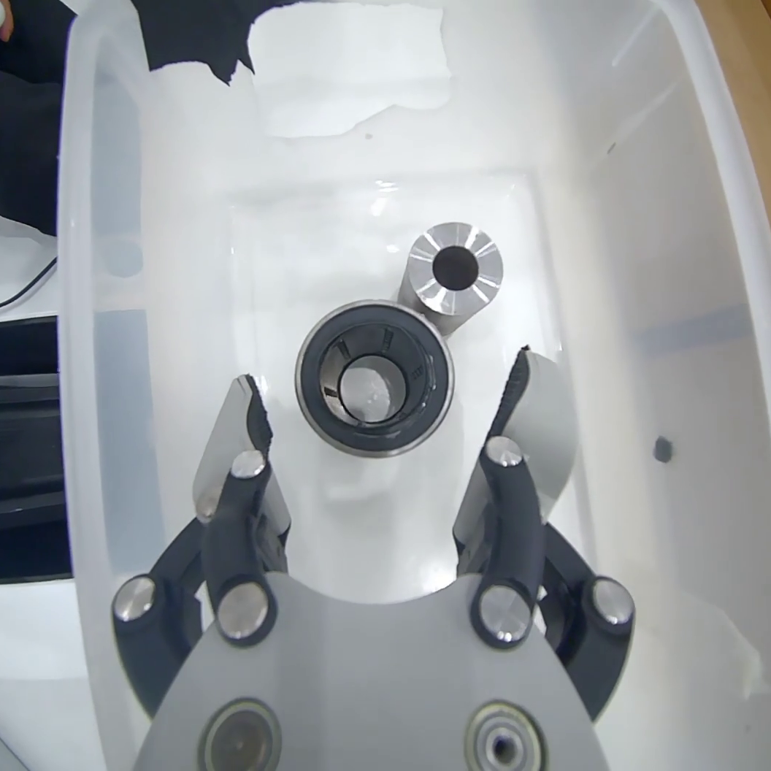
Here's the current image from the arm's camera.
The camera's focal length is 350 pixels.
- To slide the bin at x=628, y=257 away from the centre of the photo, which side of it should you push on, left or right?
- left
- If every pixel's x were replaced by width minus x, which side would the bin at x=628, y=257 land on, left or right?
- left
